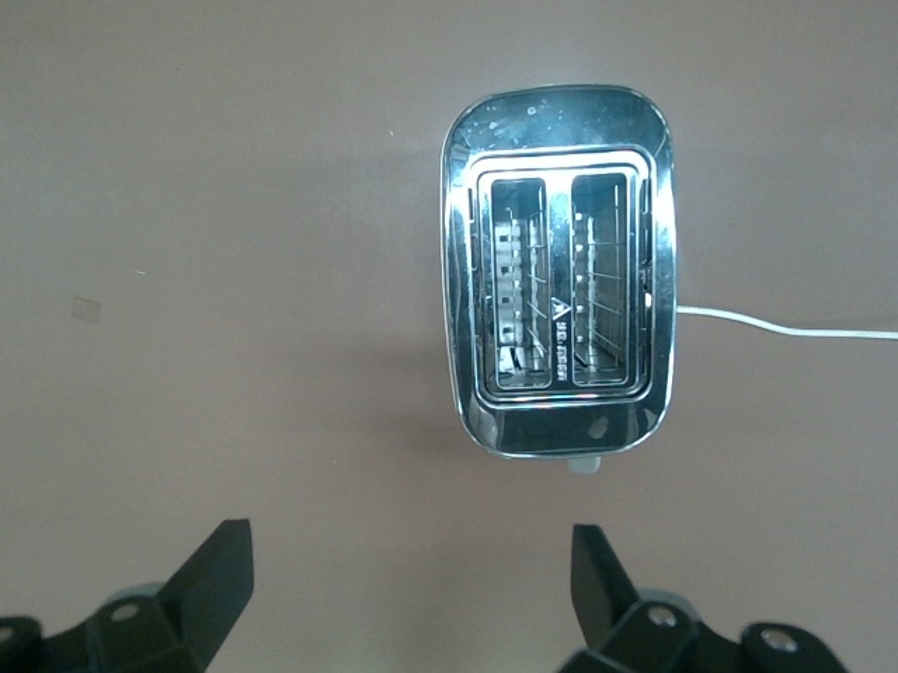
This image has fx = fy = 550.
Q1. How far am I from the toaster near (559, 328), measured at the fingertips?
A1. 22 cm

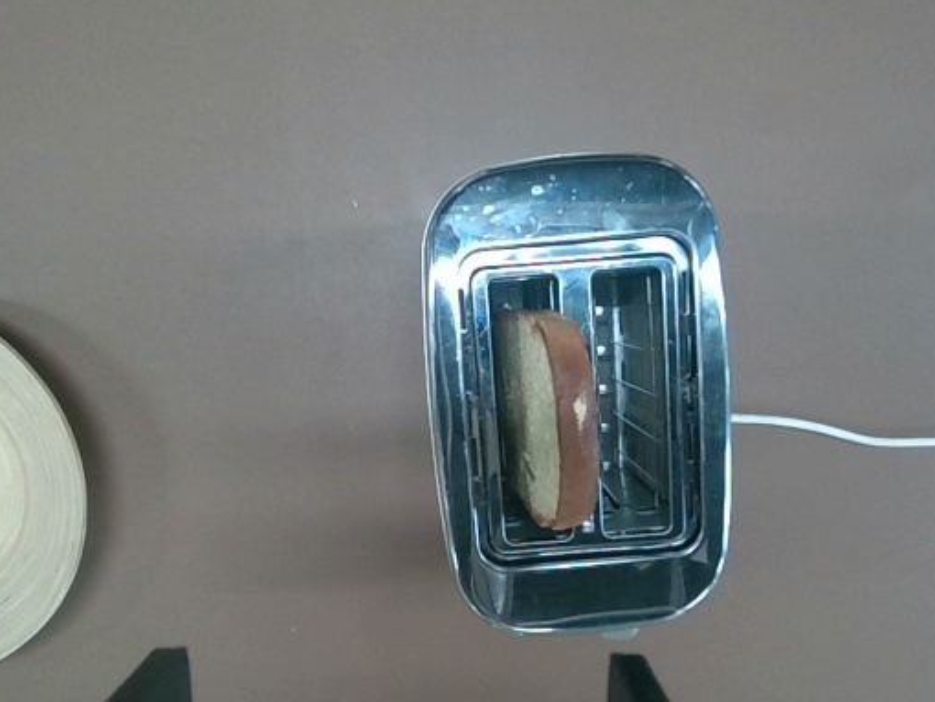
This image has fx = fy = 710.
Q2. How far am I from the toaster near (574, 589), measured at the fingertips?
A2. 23 cm

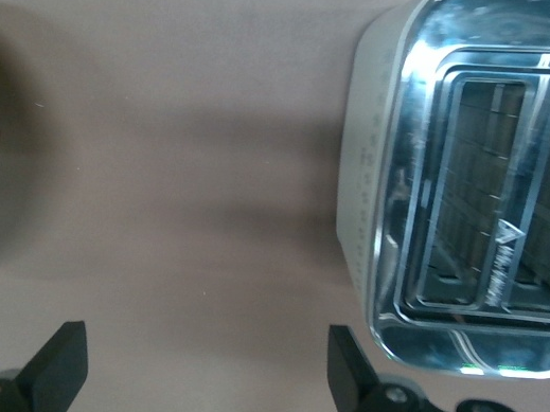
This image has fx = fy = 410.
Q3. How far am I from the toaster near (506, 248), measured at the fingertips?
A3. 19 cm

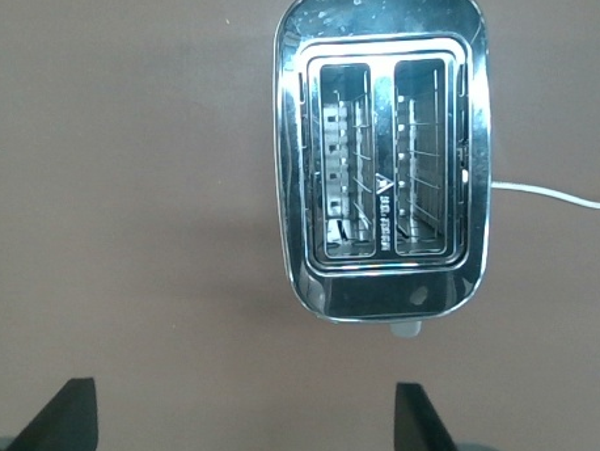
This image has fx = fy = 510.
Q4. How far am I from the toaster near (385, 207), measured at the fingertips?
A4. 23 cm

